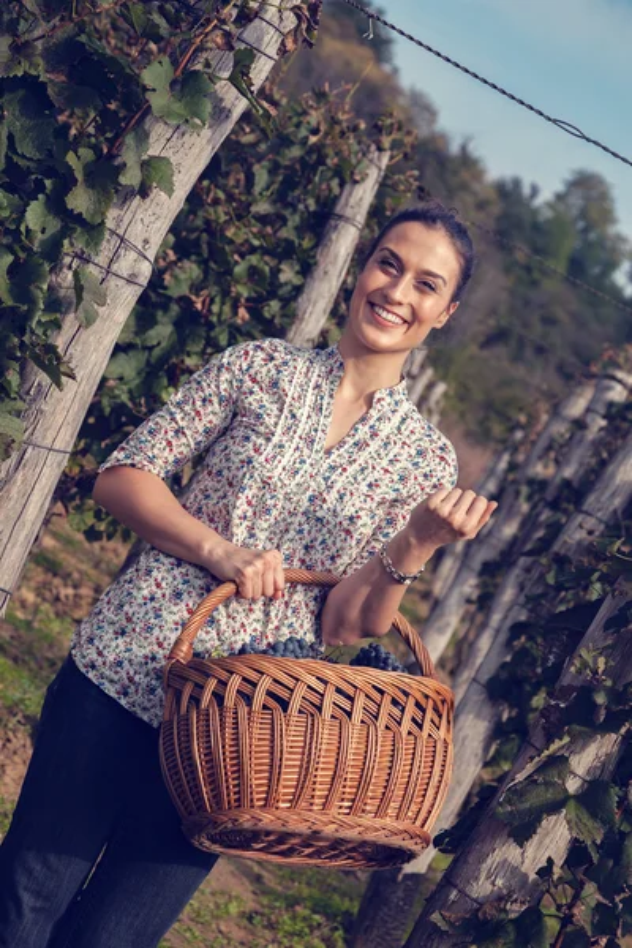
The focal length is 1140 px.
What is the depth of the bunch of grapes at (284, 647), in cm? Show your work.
Edges: (239, 648), (322, 654)
Real size ≈ 17.2 cm
Size in the image = sqrt((322 - 239)^2 + (654 - 648)^2) = 83 px
Depth = focal length * real size / size in the image = 1140 * 17.2 / 83 = 236.2 cm
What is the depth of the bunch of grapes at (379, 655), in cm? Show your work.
Edges: (349, 660), (403, 668)
Real size ≈ 10.9 cm
Size in the image = sqrt((403 - 349)^2 + (668 - 660)^2) = 55 px
Depth = focal length * real size / size in the image = 1140 * 10.9 / 55 = 225.9 cm
